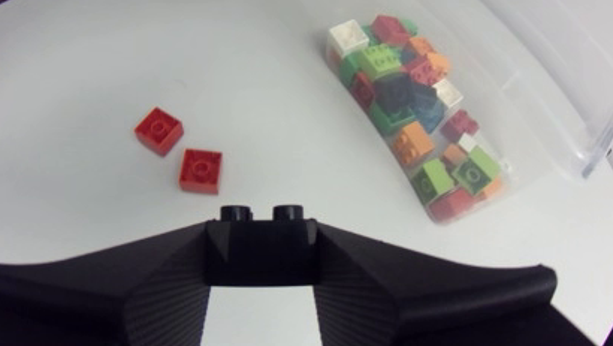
does the camera sit more than 70 cm from the red bricks at (157, 129)
Write "skip" for anything that's not in the picture.
No.
depth from camera for pixel (163, 29)
Report lengths in centimeters. Digits only.
36.1
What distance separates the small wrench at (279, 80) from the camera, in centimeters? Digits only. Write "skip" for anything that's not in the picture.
skip
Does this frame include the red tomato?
No.
